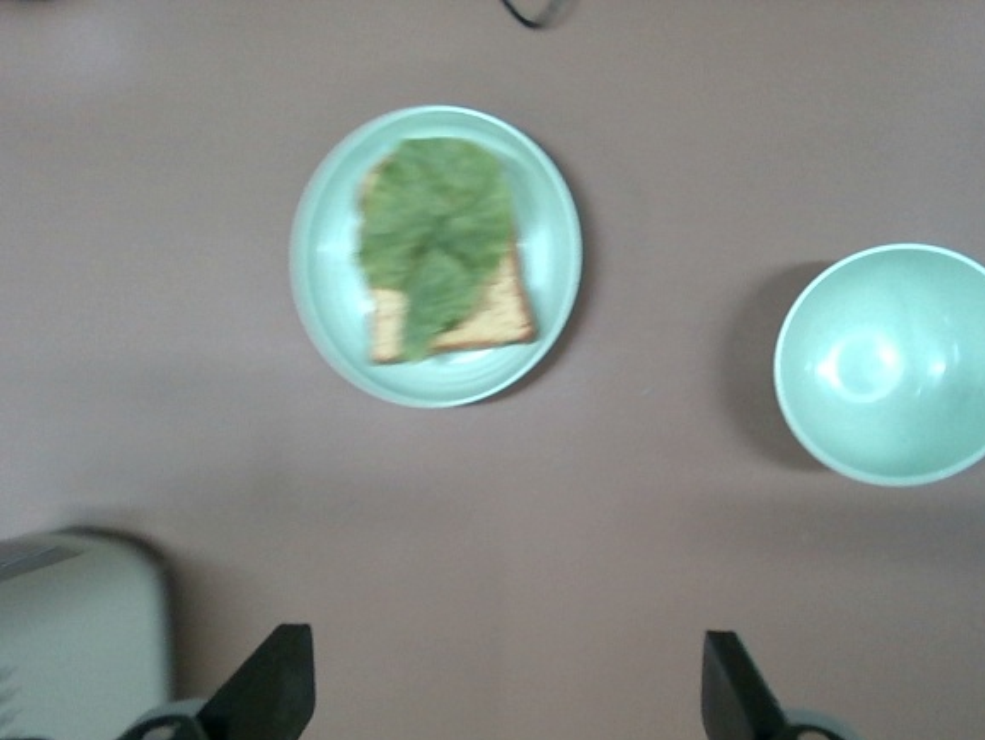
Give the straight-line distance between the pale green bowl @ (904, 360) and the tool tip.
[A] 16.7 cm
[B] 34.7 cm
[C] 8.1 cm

[B] 34.7 cm

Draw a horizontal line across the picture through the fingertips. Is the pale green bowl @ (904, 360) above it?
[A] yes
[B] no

[A] yes

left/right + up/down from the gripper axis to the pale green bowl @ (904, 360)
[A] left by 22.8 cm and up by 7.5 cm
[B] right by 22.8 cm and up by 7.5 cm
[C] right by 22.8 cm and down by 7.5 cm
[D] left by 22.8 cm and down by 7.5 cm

[B] right by 22.8 cm and up by 7.5 cm

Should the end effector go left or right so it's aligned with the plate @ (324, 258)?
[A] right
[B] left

[B] left

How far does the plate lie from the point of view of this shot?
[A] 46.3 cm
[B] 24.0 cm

[A] 46.3 cm

